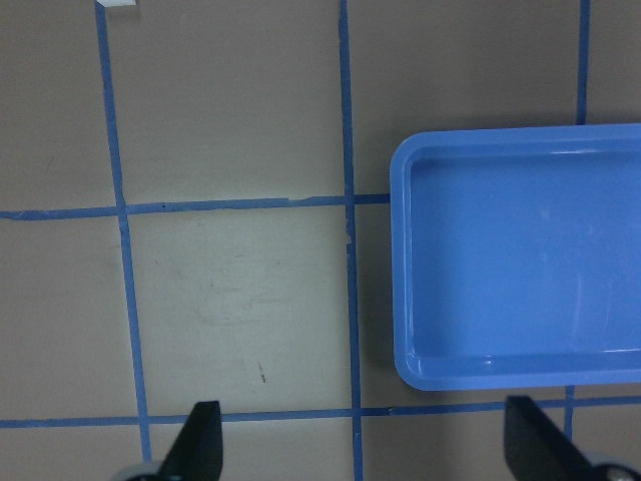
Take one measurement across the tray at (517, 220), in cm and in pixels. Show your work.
Actual size ≈ 26.5 cm
Opposite edges: (514, 129), (521, 386)
Apparent size = √((521 − 514)² + (386 − 129)²) = 257 px
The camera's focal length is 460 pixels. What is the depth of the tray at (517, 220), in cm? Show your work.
Depth = focal length × actual size ÷ apparent size = 460 × 26.5 ÷ 257 = 47.4 cm
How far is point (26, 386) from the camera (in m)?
0.521
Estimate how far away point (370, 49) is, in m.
0.467
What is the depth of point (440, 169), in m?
0.483
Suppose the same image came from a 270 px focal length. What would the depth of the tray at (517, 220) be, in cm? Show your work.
Depth = focal length × actual size ÷ apparent size = 270 × 26.5 ÷ 257 = 27.8 cm
